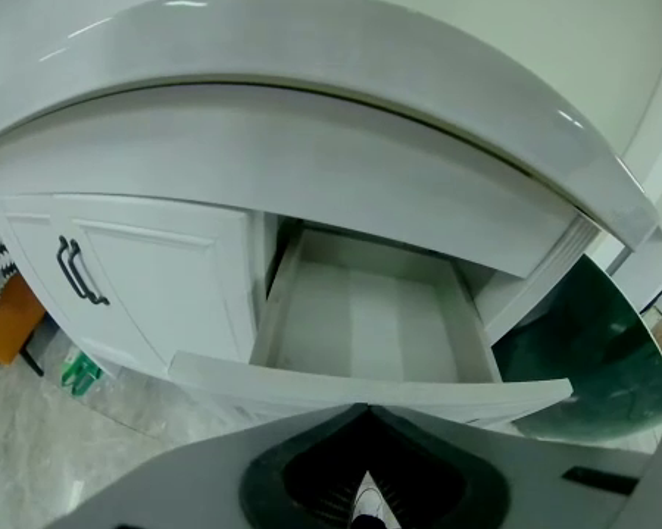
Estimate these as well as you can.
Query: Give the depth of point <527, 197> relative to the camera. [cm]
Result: 14.1 cm
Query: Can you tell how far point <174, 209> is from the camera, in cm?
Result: 18.1 cm
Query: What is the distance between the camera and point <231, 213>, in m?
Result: 0.184 m
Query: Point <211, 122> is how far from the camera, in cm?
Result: 13.7 cm
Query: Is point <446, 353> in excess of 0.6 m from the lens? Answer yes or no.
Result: no
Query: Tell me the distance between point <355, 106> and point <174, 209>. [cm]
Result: 16.8 cm
